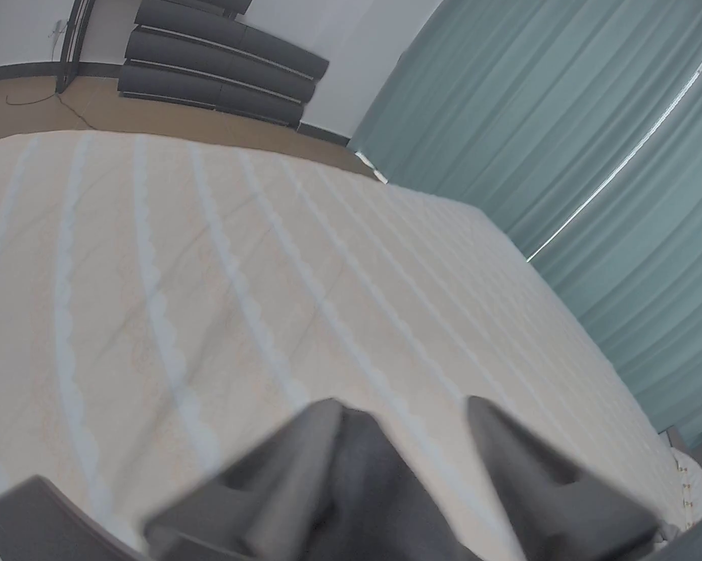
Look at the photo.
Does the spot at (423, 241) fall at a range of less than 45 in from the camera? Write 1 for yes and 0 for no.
1

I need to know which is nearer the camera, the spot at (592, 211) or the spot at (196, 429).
spot at (196, 429)

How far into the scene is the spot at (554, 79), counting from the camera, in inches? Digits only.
34.5

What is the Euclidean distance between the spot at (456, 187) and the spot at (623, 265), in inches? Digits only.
40.0

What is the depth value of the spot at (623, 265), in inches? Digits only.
32.2

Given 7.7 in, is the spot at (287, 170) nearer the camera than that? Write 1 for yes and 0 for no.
0

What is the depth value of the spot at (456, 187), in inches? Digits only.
55.9

